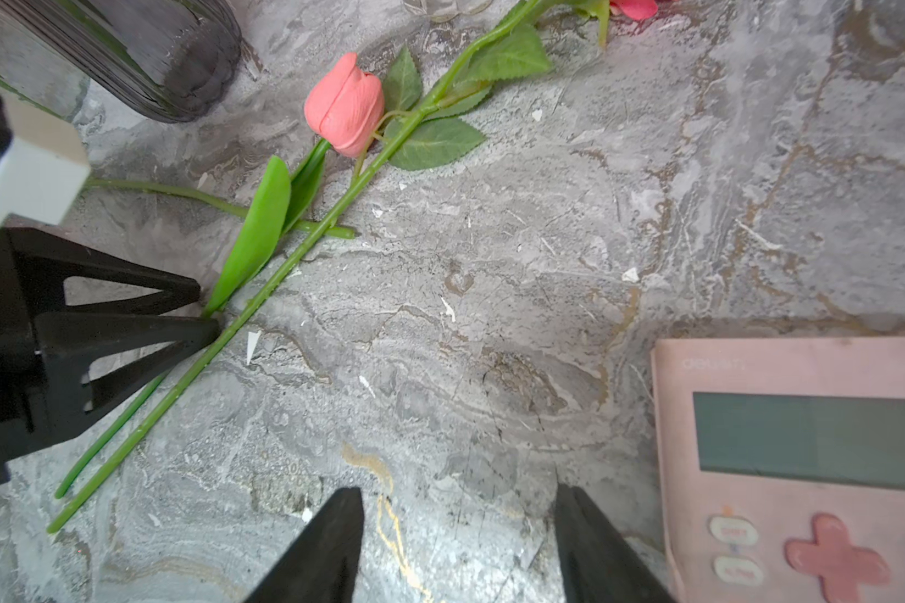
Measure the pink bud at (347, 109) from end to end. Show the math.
Actual size ≈ 4.2 cm
Endpoints: (323, 137), (377, 77)
Apparent size = √((377 − 323)² + (137 − 77)²) = 81 px
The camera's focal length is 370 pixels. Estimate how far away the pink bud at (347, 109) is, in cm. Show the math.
Distance = focal length × actual size / apparent size = 370 × 4.2 / 81 = 19.2 cm
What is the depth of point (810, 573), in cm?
10.6
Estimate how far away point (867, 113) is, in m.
0.137
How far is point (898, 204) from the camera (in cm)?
12.9
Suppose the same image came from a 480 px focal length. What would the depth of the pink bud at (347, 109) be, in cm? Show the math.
Distance = focal length × actual size / apparent size = 480 × 4.2 / 81 = 24.9 cm
